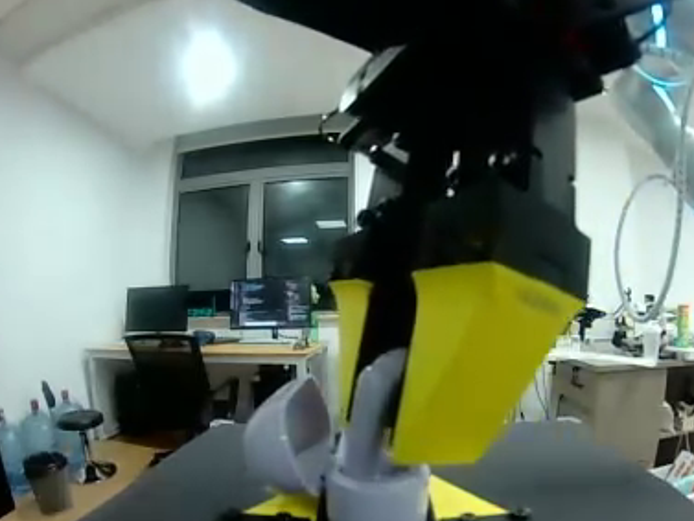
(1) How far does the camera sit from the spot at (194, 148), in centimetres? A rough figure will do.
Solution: 322
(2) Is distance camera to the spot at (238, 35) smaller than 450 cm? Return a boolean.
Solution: true
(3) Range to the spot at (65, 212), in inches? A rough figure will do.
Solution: 85
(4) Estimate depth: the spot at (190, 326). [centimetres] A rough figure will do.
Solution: 283
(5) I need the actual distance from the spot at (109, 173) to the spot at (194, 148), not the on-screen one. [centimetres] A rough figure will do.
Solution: 83
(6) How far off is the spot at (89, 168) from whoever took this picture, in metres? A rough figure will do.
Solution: 2.39
